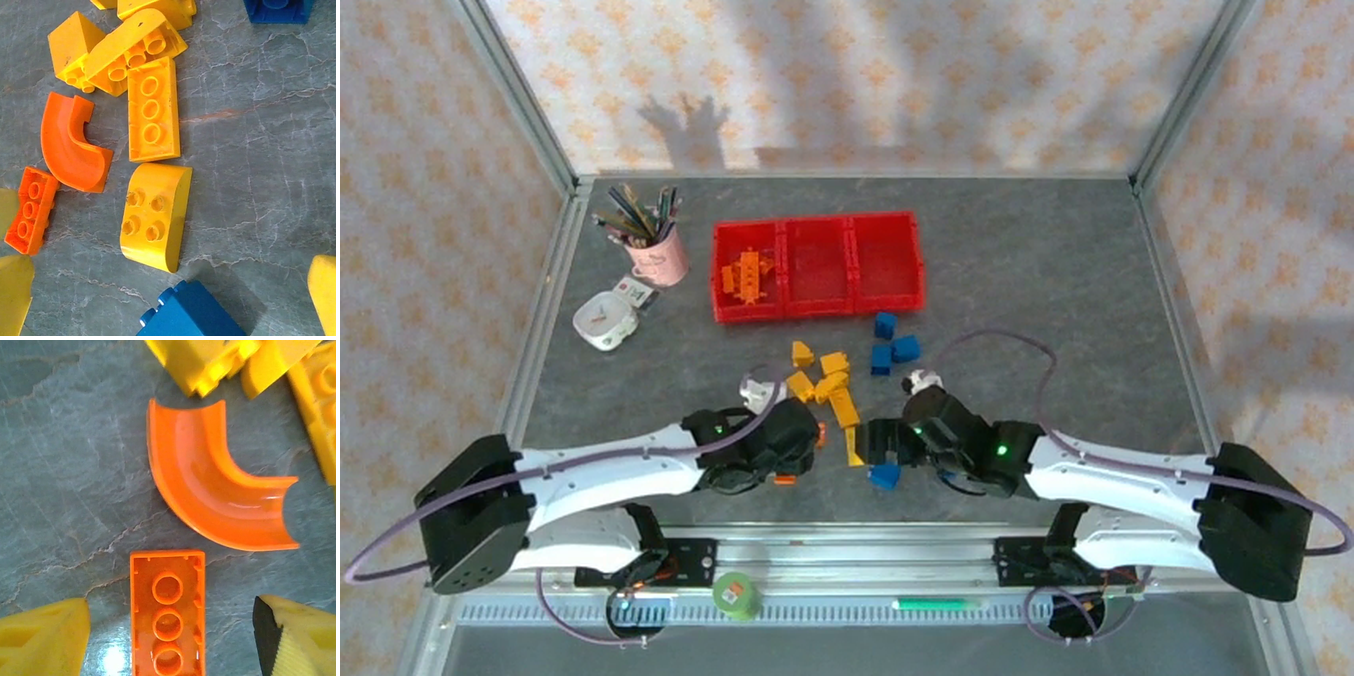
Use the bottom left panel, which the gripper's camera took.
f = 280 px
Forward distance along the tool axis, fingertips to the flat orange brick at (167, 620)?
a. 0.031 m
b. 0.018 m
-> b
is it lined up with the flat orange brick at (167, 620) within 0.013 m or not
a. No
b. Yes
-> a
